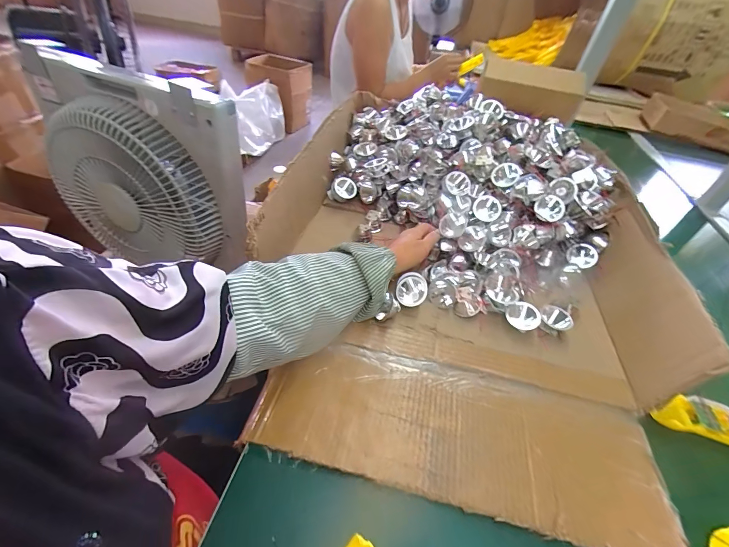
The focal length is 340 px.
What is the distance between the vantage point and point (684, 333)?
39.0 centimetres

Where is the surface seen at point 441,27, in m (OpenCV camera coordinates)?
(0.512, -1.627, 2.230)

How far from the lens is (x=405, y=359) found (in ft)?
1.437

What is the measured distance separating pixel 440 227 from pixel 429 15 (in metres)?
2.147

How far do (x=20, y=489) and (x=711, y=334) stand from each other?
0.574m

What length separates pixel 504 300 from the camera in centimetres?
48.3

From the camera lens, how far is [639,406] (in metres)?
0.411

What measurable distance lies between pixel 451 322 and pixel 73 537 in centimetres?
41.9

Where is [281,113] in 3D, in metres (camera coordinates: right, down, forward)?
(-0.573, -1.105, 2.326)

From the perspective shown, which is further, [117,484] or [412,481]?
[412,481]

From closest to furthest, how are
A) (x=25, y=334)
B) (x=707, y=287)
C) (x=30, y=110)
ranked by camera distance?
(x=25, y=334) → (x=707, y=287) → (x=30, y=110)

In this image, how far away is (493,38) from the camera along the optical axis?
77.79 inches

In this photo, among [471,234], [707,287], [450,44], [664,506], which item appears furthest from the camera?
[450,44]

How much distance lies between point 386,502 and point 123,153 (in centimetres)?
55.9

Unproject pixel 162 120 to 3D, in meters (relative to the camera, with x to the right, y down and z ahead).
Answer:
(-0.288, -0.219, 0.481)

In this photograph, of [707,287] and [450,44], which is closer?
[707,287]

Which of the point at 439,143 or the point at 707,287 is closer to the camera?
the point at 439,143

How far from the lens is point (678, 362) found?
383mm

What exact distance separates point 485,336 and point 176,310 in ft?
1.266

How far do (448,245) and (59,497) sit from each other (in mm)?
514

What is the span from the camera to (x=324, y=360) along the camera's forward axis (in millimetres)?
429

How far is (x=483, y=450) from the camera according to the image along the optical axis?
0.366 metres

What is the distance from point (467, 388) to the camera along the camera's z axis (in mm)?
418
